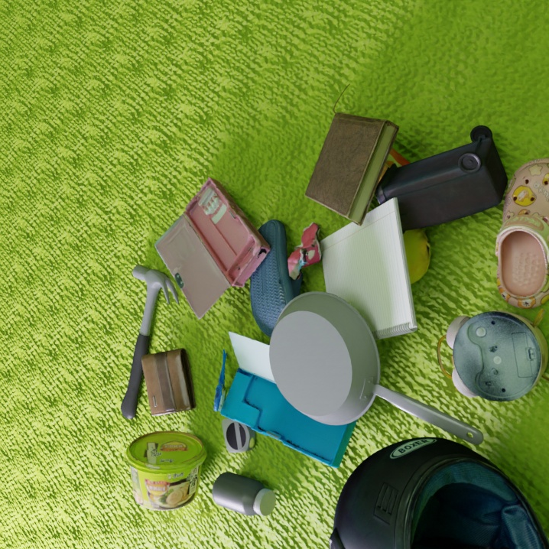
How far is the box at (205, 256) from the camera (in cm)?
124.3
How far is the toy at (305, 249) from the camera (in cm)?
113.4
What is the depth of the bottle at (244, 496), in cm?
120.4
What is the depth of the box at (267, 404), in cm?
114.7
